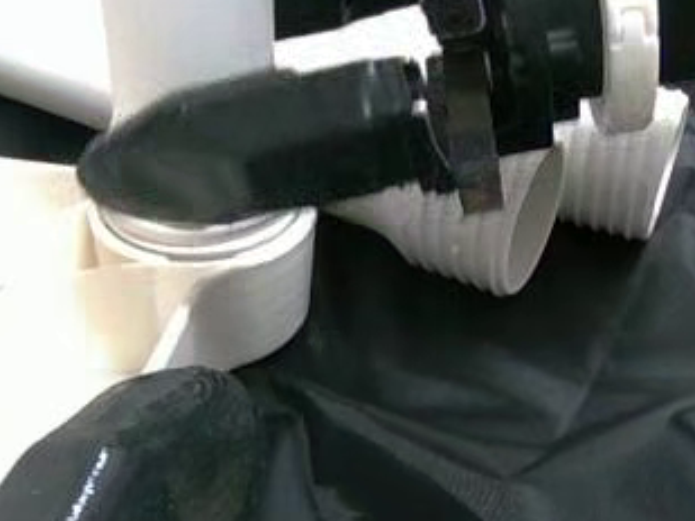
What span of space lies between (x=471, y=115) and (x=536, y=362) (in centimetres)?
8.1

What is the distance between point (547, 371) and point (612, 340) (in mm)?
25

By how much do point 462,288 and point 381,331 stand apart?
0.031 m

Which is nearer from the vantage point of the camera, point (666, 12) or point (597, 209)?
point (666, 12)

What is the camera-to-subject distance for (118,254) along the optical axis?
0.683 feet

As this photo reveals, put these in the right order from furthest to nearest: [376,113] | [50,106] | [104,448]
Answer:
[50,106] → [376,113] → [104,448]

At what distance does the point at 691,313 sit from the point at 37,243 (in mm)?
172

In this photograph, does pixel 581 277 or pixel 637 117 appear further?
pixel 581 277

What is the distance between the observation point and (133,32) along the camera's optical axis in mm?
197

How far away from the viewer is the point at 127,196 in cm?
19.8

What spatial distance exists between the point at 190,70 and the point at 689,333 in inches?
5.74

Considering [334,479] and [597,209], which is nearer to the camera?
[334,479]

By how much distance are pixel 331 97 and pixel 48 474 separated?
0.384 feet

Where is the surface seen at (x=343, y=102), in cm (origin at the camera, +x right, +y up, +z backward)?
(0.0, 3.0, -17.5)

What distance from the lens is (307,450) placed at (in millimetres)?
198

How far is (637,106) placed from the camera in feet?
0.580

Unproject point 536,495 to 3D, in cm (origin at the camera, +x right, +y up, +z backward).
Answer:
(4.1, -5.1, -19.0)

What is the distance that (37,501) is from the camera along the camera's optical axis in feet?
0.221

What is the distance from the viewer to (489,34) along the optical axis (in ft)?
0.574

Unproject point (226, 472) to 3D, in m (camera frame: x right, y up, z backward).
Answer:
(-0.011, -0.021, -0.088)

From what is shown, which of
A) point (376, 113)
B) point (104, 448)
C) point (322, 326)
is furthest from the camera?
point (322, 326)

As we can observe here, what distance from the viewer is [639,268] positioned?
0.265 meters

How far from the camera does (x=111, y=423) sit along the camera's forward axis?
77 millimetres
